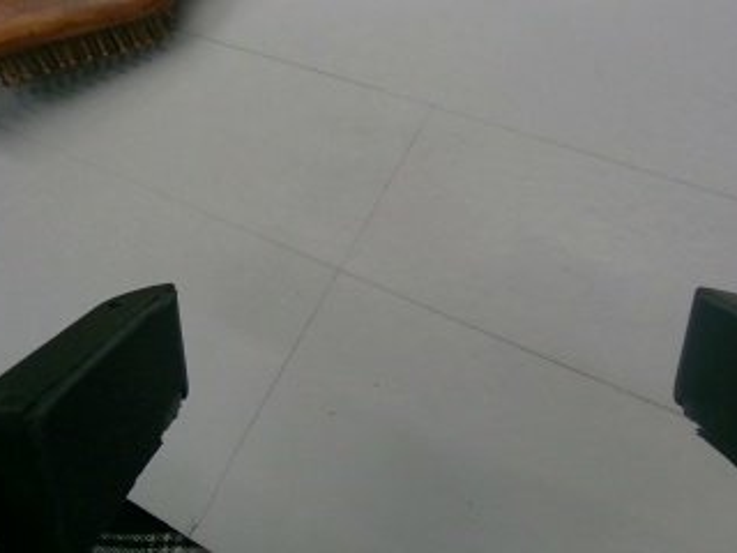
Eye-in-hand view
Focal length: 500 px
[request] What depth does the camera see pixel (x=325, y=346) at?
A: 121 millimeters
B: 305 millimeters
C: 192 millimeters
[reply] C
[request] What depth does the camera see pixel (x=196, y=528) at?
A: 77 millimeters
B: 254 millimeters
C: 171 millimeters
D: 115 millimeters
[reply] C
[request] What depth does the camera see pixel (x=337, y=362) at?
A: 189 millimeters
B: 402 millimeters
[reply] A
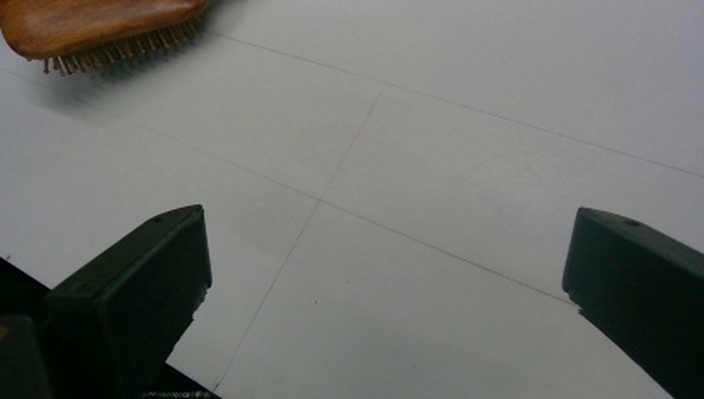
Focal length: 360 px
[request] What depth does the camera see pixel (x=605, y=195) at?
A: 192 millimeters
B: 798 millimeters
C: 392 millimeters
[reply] A
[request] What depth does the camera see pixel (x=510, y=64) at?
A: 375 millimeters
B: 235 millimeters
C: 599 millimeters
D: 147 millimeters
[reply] B
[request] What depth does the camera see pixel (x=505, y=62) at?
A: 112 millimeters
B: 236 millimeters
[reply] B
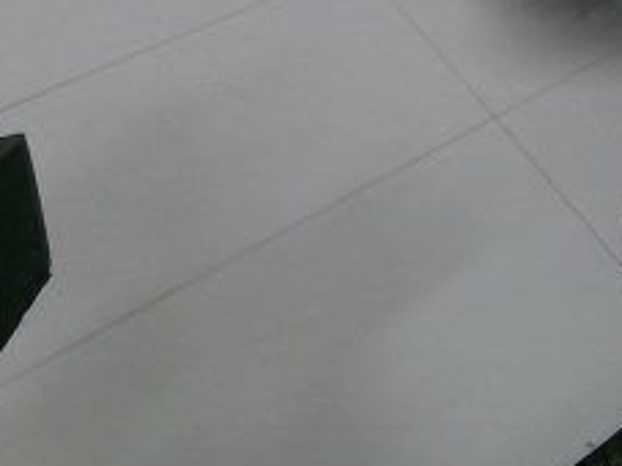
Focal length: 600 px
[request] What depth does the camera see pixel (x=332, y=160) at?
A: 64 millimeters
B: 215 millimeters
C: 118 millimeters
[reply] B
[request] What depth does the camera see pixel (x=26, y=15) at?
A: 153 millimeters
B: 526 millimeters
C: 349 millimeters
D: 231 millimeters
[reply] D
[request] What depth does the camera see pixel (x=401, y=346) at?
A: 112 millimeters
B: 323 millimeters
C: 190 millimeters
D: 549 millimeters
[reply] C
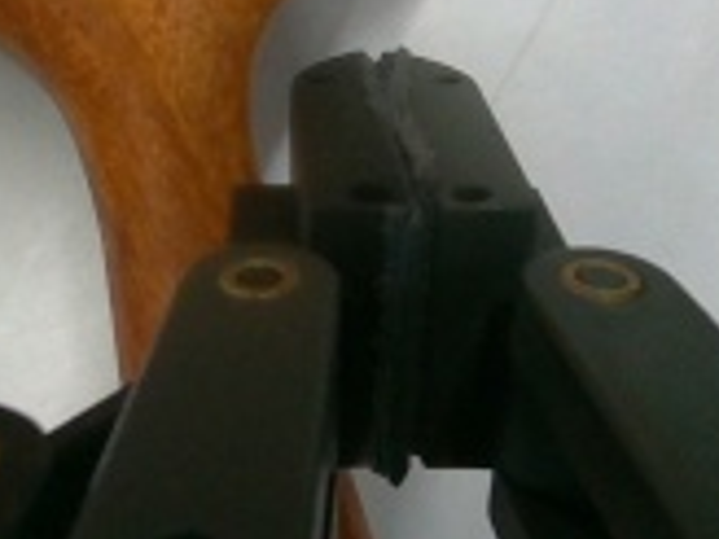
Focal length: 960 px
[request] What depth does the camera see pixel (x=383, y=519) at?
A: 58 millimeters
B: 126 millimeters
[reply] B
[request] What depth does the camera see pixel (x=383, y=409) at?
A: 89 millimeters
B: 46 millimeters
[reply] A
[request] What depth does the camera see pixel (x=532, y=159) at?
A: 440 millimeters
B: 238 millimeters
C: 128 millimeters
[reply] C
